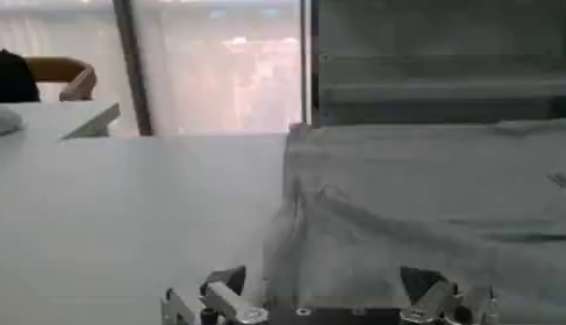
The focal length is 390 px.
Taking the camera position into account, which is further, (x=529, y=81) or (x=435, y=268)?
(x=529, y=81)

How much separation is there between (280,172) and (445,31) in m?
1.18

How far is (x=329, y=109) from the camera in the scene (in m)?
1.39

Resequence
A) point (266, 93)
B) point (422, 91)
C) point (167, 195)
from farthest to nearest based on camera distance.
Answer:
point (266, 93)
point (422, 91)
point (167, 195)

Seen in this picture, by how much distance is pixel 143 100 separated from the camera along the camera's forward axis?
65.81 inches

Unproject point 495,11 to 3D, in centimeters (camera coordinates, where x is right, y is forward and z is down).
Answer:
(72.4, 128.7, -51.6)

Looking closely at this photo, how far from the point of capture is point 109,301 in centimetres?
22.8

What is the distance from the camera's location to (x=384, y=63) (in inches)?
49.68

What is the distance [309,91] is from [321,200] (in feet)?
2.09

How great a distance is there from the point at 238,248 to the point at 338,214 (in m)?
0.09

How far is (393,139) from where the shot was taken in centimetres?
46.3

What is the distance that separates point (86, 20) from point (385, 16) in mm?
1162

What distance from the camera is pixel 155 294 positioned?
0.762ft

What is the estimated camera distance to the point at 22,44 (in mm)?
1623

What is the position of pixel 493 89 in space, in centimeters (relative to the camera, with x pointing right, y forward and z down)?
(55.8, 99.6, -19.3)

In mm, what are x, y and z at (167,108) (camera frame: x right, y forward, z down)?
(-495, 1692, -232)

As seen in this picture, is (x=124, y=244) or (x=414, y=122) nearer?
(x=124, y=244)

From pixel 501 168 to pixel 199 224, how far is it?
298 millimetres

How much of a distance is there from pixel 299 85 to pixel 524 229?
138.6cm

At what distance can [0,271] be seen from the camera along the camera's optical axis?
0.26 metres

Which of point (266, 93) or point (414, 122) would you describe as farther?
point (266, 93)

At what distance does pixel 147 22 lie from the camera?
1.57 metres

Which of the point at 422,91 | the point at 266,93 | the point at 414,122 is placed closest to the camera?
the point at 422,91
